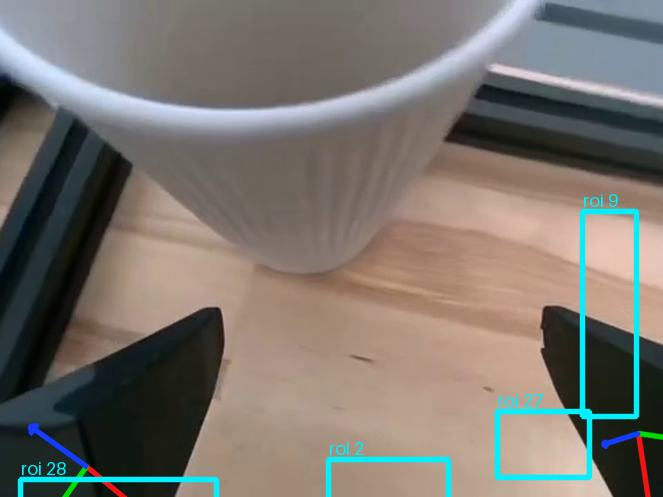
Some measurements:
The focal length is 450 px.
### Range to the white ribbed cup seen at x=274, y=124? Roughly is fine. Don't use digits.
Six centimetres.

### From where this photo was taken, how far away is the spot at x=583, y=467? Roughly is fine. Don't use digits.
Thirteen centimetres.

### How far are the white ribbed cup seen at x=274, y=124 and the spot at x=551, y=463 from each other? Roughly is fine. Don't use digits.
Fourteen centimetres.

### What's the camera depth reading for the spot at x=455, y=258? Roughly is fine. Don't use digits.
Sixteen centimetres.

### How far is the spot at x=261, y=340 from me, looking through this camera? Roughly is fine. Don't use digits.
Fifteen centimetres.

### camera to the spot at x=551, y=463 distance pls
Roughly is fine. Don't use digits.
Thirteen centimetres.

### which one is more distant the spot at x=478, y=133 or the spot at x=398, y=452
The spot at x=478, y=133.

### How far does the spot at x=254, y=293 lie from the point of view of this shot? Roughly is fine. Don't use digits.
Fifteen centimetres.

